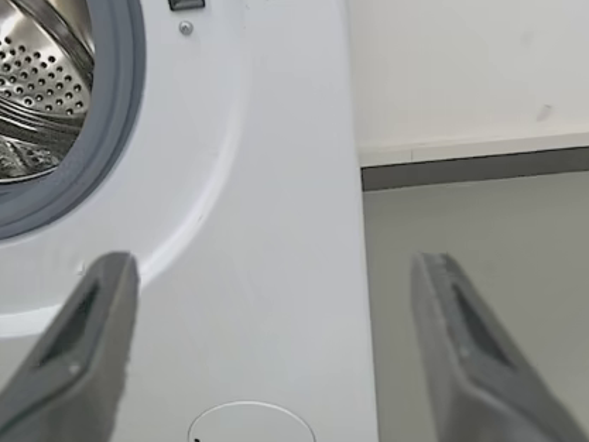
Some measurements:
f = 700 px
depth at the point at (x=451, y=172): 114 centimetres
camera proximity the point at (x=469, y=410) vs the point at (x=240, y=324): the point at (x=469, y=410)
range to the point at (x=503, y=156): 112 centimetres
the point at (x=310, y=441) depth: 63 centimetres
straight-line distance the point at (x=451, y=172) to the point at (x=503, y=156): 8 centimetres
closer one (the point at (x=537, y=150), the point at (x=239, y=62)): the point at (x=239, y=62)
